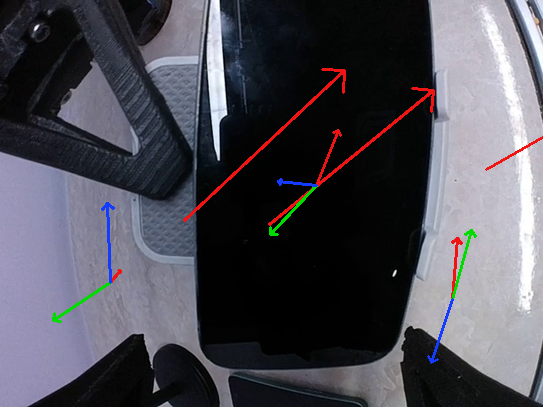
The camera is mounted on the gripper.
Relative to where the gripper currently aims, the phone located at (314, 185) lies 0 inches right and 2 inches up.
